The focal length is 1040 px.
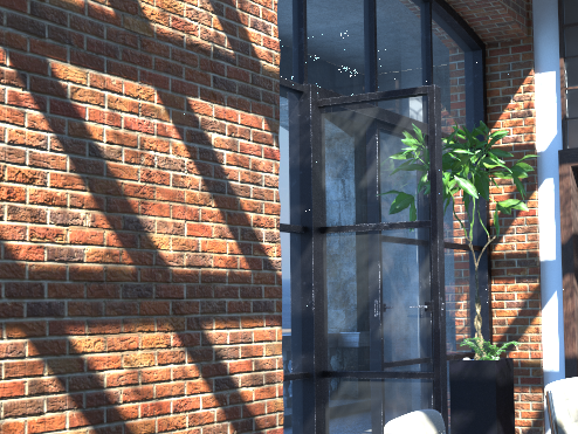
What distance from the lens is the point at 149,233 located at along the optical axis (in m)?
4.20

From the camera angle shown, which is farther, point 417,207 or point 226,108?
point 417,207

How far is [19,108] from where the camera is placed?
369 cm

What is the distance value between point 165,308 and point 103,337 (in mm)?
367

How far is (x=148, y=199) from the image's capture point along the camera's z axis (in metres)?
4.21

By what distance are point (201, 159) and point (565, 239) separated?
13.7ft

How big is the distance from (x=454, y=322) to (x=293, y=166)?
239 centimetres

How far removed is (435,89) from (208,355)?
2127 millimetres

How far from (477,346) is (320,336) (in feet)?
3.92

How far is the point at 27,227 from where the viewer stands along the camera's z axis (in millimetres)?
3685

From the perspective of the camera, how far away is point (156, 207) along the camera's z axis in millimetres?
4248

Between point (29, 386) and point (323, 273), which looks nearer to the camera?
point (29, 386)

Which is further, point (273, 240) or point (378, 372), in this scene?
point (378, 372)

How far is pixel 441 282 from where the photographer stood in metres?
5.63

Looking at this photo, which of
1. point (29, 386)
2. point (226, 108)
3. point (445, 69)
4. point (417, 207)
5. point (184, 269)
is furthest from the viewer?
point (445, 69)

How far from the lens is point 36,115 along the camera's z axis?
375 centimetres

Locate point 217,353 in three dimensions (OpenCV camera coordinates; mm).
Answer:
(-306, 590, 4517)

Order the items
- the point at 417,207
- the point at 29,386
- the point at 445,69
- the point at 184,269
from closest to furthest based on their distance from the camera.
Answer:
1. the point at 29,386
2. the point at 184,269
3. the point at 417,207
4. the point at 445,69

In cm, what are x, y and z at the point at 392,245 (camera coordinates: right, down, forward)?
(58, 16, 581)

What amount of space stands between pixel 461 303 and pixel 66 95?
183 inches

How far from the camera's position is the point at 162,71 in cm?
433

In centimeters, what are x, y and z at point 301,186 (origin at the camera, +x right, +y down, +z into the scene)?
(7, -18, 604)

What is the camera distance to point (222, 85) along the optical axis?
4670 millimetres
